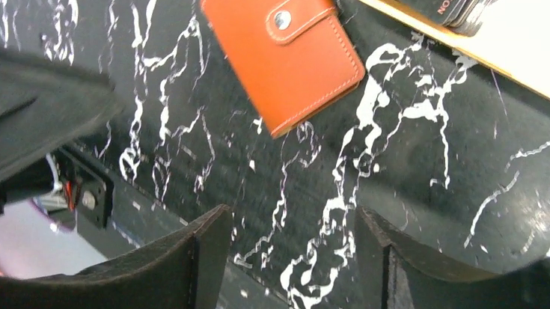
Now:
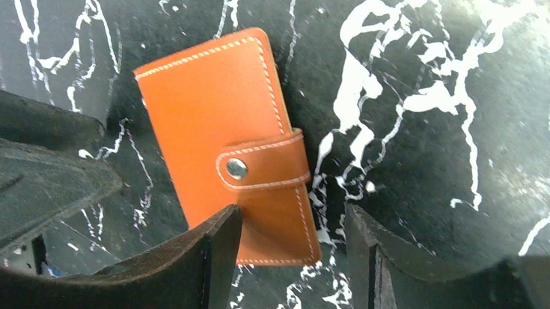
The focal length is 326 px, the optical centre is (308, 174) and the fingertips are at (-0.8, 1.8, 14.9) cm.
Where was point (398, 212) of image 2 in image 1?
[394, 187]
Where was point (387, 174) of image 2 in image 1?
[388, 160]
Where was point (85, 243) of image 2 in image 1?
[148, 203]
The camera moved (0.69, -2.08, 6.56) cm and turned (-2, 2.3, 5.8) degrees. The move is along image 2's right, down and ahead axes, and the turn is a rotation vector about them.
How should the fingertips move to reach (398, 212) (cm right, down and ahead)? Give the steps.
Match in image 1: (394, 187)
Lens distortion: small
Corrected for the turn = (394, 187) rotated by (2, -2.3, -5.8) degrees = (380, 168)
Disparity in y = 168 − 212 = -44 px
Pixels from centre = 168 − 174 = -6 px
Depth = (focal length × move down − pixels from centre × move ahead) ÷ disparity = (326 × (-2.08) − (-6) × 6.56) ÷ (-44) = (-678.08 − (-39.36)) ÷ (-44) = -638.72 ÷ (-44) = 14.5 cm
Right of the camera = (x − centre x) × depth ÷ focal length = (398 − 308) × 14.5 ÷ 326 = 4.0 cm
Down from the camera = (y − centre y) × depth ÷ focal length = (212 − 174) × 14.5 ÷ 326 = 1.7 cm
Offset = (right, down, depth) − fingertips = (4.0, 1.7, 14.5) − (-0.8, 1.8, 14.9) = (4.8, -0.1, -0.4) cm
If I closed now, would that point be between the fingertips? maybe
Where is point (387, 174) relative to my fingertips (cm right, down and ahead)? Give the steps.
Match in image 1: (388, 160)
Lens distortion: small
Corrected for the turn = (388, 160) rotated by (2, -2.3, -5.8) degrees = (372, 141)
Disparity in y = 141 − 174 = -33 px
Pixels from centre = 141 − 174 = -33 px
Depth = (focal length × move down − pixels from centre × move ahead) ÷ disparity = (326 × (-2.08) − (-33) × 6.56) ÷ (-33) = (-678.08 − (-216.48)) ÷ (-33) = -461.6 ÷ (-33) = 14.0 cm
Right of the camera = (x − centre x) × depth ÷ focal length = (387 − 308) × 14.0 ÷ 326 = 3.4 cm
Down from the camera = (y − centre y) × depth ÷ focal length = (174 − 174) × 14.0 ÷ 326 = 0.0 cm
Offset = (right, down, depth) − fingertips = (3.4, 0.0, 14.0) − (-0.8, 1.8, 14.9) = (4.2, -1.8, -0.9) cm
If I closed now, would that point be between the fingertips? no
